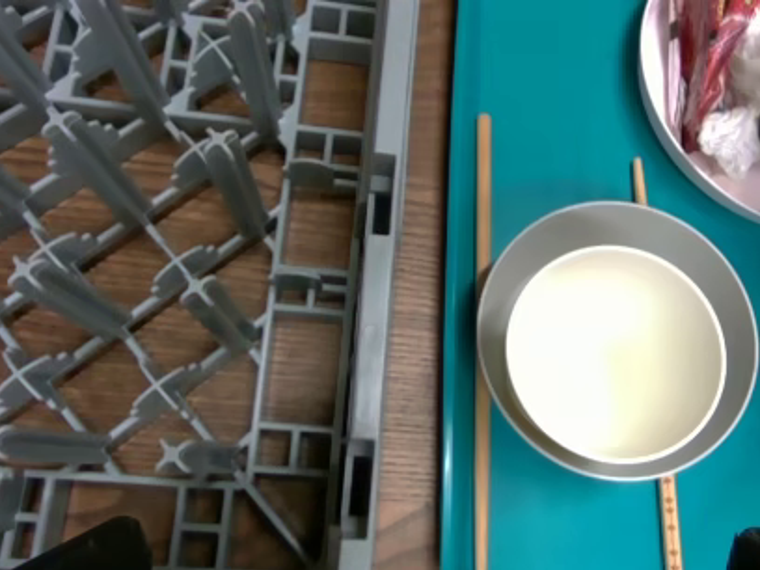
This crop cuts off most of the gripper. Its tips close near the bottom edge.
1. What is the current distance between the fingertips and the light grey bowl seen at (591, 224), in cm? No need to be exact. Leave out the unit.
20
